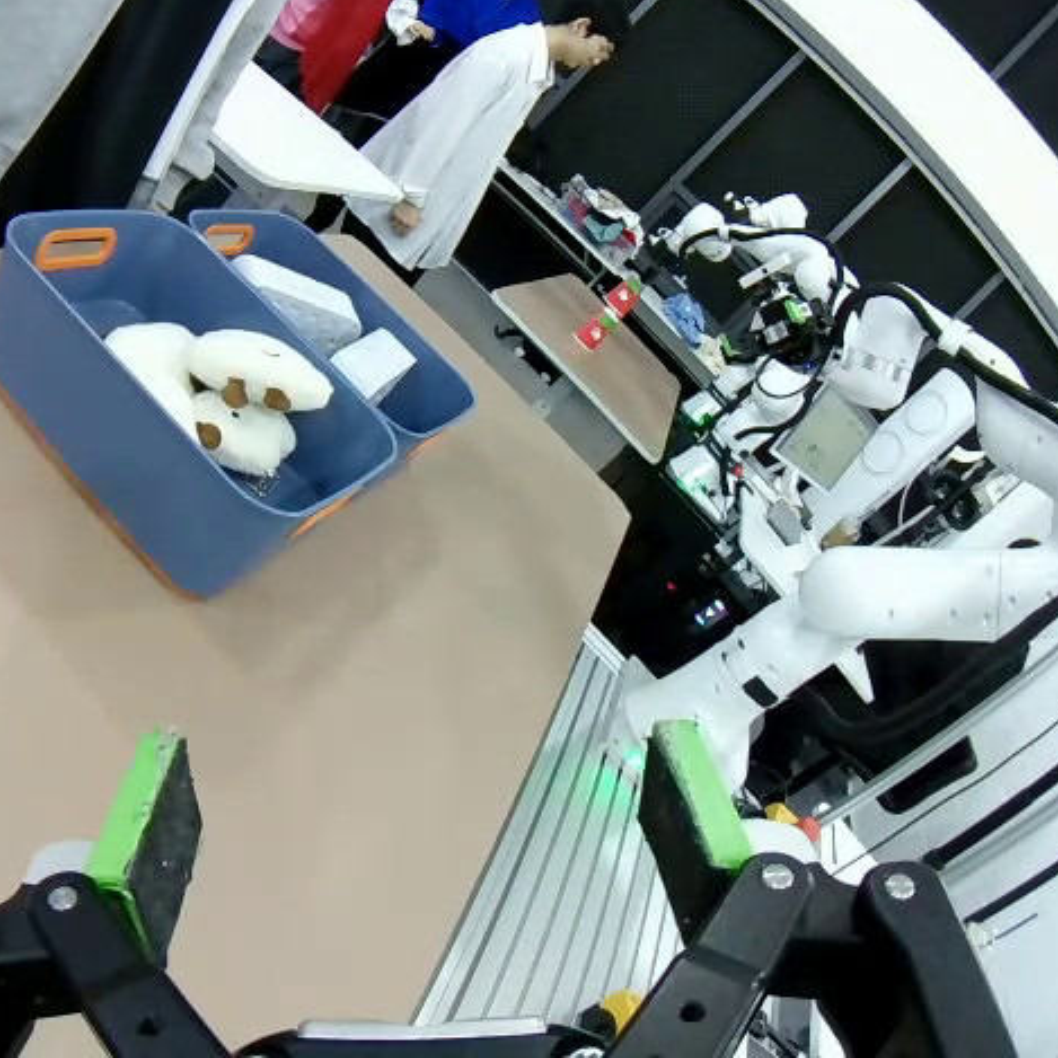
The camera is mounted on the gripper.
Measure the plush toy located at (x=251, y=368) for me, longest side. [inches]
~3.8 in
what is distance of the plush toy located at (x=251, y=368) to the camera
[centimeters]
~53.4 cm
